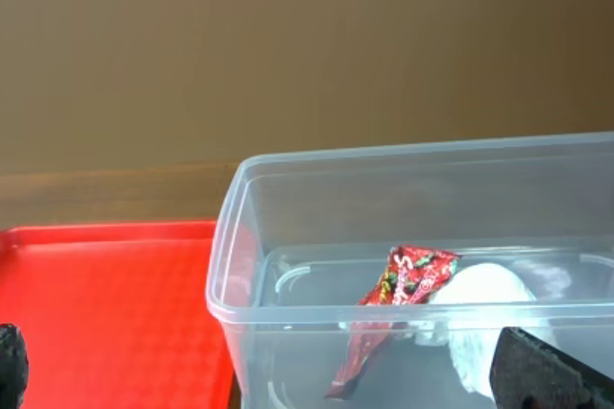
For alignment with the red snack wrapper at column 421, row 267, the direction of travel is right.
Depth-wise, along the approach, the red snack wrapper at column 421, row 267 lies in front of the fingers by 21.1cm.
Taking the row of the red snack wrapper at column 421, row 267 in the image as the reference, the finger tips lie below it.
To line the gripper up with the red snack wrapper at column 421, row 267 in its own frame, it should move 11.3cm right and 13.3cm down.
